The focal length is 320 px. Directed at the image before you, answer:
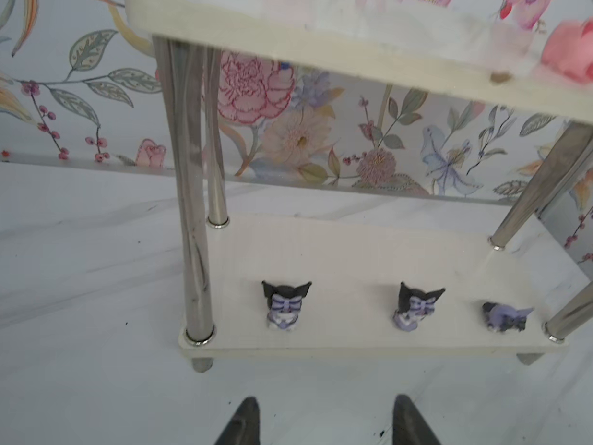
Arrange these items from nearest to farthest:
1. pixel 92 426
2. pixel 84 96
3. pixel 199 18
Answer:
pixel 199 18
pixel 92 426
pixel 84 96

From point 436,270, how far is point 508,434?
0.679 feet

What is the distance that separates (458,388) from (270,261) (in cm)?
29.6

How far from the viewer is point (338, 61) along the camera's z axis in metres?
0.16

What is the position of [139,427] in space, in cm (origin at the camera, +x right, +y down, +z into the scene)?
(-15.4, 19.1, 33.5)

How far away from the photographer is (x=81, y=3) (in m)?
0.49

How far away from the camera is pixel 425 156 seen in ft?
2.31

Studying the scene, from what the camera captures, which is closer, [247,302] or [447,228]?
[247,302]

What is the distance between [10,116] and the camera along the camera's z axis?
573 mm

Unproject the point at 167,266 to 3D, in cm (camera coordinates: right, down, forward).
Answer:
(-17.9, 5.9, 47.5)

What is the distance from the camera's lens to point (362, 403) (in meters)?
0.38

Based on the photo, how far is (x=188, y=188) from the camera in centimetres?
21.8

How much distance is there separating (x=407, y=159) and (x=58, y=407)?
676mm

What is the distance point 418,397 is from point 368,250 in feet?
0.62

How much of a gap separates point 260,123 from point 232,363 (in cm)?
40.2

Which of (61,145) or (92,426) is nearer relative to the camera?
(92,426)

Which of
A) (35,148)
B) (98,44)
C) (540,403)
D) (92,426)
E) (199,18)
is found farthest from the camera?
(35,148)

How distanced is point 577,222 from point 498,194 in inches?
7.20

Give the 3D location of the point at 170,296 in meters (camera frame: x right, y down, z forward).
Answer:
(-0.163, 0.092, 0.443)

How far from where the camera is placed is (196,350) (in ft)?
1.09

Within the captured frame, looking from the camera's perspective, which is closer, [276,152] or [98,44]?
[98,44]

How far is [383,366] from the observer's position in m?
0.41

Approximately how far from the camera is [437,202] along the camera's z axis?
70.5 centimetres
